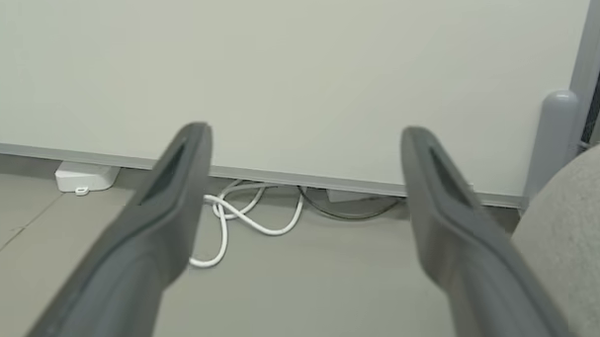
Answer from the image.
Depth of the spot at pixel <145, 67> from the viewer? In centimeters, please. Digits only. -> 67.9
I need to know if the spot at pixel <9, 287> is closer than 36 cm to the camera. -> No.
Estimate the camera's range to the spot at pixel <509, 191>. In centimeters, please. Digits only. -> 66.4
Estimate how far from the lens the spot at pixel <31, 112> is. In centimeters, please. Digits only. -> 77.3
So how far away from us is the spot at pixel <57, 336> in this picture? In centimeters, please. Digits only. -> 6.6
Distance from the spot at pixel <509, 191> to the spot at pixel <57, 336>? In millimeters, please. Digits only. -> 678
